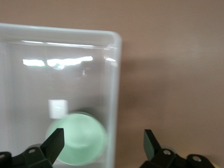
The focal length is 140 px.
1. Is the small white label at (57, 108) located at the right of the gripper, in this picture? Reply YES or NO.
NO
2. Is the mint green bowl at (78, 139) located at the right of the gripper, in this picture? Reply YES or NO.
NO
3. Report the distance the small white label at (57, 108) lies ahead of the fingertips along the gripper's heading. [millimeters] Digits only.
157
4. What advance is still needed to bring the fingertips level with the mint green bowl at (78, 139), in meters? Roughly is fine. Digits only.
0.16
